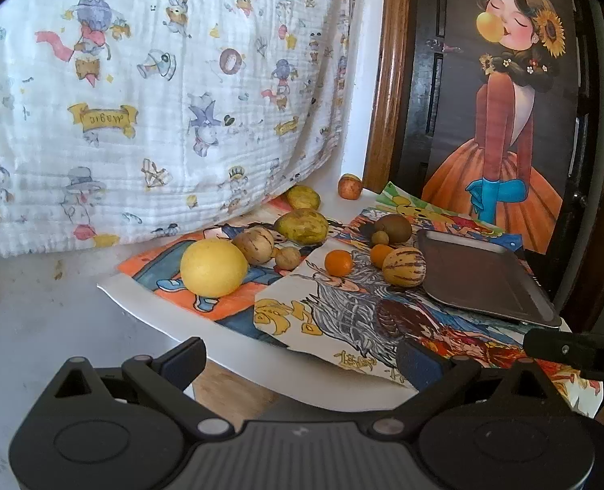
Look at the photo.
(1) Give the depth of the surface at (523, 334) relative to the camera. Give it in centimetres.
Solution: It's about 26.3 centimetres away.
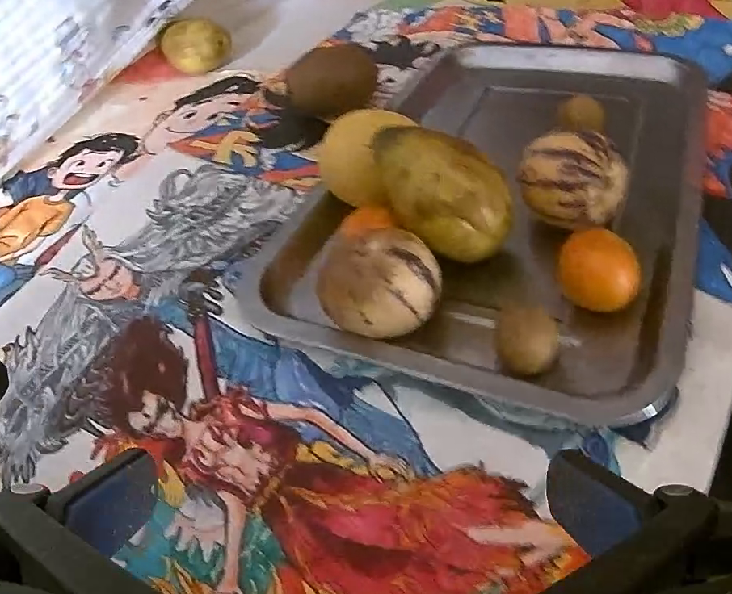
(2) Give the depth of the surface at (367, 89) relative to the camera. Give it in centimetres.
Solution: It's about 40.0 centimetres away.
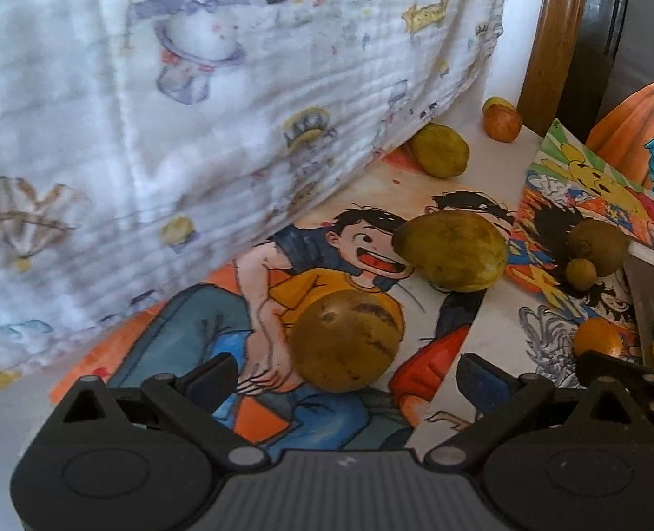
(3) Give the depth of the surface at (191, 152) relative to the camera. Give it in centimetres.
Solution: It's about 11.9 centimetres away.
